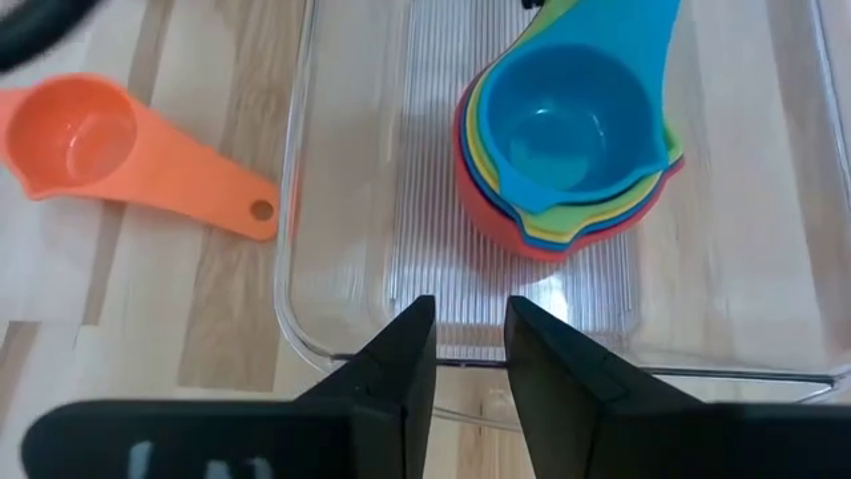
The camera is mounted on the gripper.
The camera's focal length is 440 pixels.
[request] Gripper needs to go left or right to reach the light blue cup?
[reply] right
[request] Along the gripper's pointing direction, how far is the fingertip plane from the light blue cup?
[reply] 0.086 m
[request] In the camera's picture, would you move the gripper up or down to point at the light blue cup?
[reply] up
